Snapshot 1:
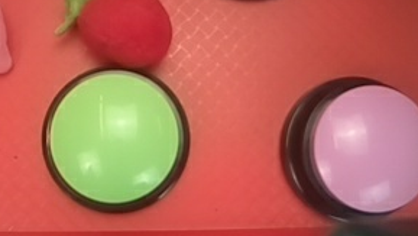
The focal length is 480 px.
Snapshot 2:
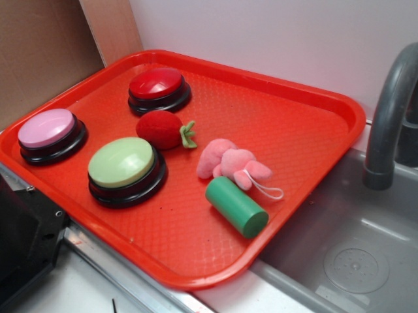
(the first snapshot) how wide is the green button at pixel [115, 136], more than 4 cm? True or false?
True
